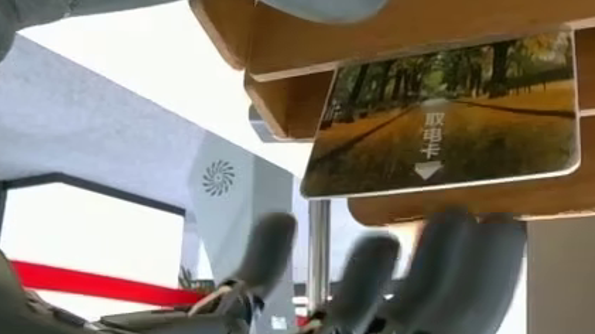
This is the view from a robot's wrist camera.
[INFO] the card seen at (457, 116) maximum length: 2 inches
